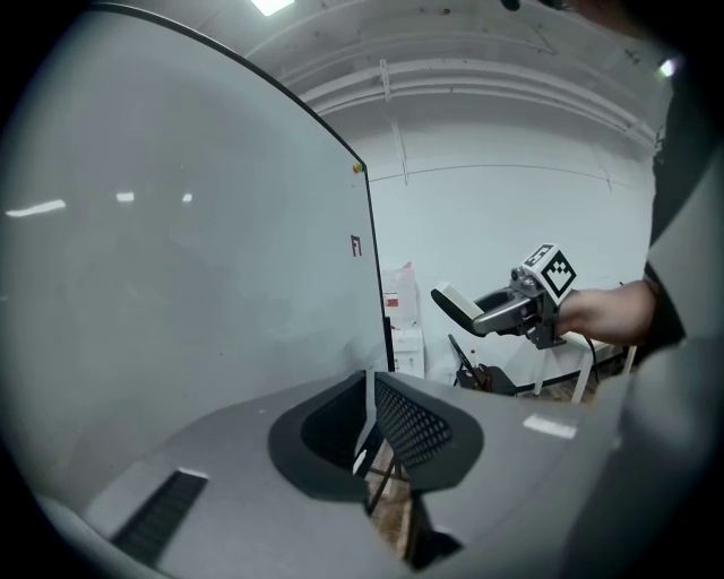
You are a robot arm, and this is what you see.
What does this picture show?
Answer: A fisheye view of a room with a large glossy whiteboard-like panel on the left, dark perforated gripper fingers at the bottom, and a person's arm on the right with a gripper-like device bearing a black-and-white marker cube.
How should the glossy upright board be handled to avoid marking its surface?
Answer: Hold it by its edges.
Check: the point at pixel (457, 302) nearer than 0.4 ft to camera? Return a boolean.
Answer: False
